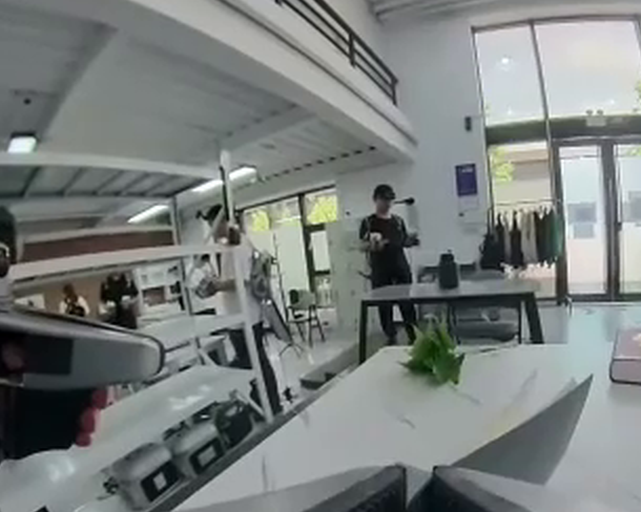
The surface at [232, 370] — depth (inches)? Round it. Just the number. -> 83
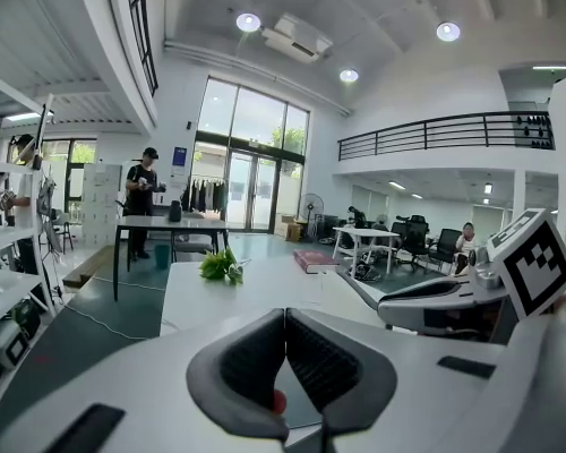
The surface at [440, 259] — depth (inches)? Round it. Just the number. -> 102
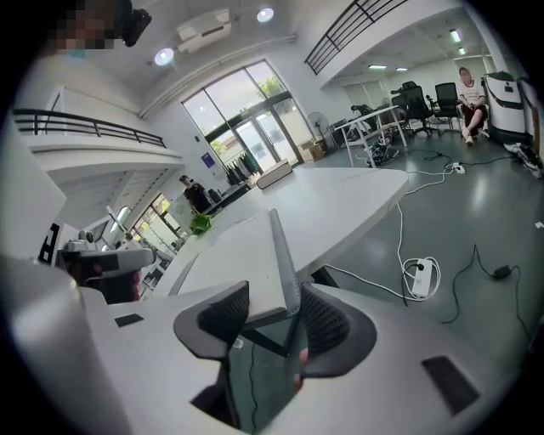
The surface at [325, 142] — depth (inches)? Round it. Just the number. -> 153
